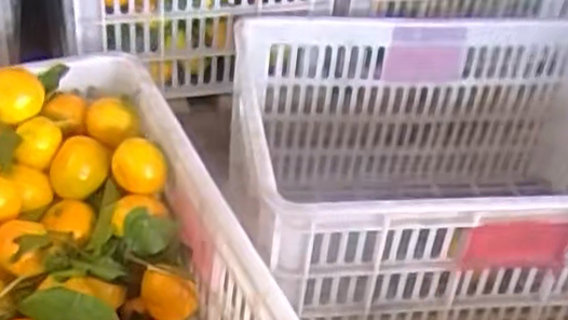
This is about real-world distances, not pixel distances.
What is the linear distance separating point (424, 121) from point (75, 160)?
0.515 metres

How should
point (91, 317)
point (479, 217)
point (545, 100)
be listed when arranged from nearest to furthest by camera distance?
point (91, 317), point (479, 217), point (545, 100)

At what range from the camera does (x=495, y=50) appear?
1041mm

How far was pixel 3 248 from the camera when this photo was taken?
668 millimetres

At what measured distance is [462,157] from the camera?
1.160 metres

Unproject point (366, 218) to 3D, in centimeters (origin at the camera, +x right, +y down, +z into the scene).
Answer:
(7.3, 5.2, 71.1)

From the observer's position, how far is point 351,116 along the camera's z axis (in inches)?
42.16

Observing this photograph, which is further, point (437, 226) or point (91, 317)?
point (437, 226)

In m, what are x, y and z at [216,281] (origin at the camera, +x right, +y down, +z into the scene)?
(-0.059, 0.106, 0.688)

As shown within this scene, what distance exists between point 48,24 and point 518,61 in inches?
28.41

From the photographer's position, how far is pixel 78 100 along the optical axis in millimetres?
838

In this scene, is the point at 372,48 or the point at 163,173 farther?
the point at 372,48

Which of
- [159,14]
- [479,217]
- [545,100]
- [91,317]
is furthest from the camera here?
[545,100]

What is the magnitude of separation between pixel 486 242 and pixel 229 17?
1.427 feet

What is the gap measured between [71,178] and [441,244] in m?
0.367

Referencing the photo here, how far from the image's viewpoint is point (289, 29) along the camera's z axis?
964 millimetres

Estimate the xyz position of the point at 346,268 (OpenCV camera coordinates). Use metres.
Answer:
(0.058, 0.102, 0.752)

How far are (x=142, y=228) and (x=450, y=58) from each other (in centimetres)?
50.0

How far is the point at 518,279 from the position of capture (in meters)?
0.815

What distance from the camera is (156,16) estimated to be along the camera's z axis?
97.8 cm

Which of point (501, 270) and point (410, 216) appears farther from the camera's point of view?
point (501, 270)

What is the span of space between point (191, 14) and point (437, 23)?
0.310 m

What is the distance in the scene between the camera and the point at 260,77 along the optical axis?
39.93 inches
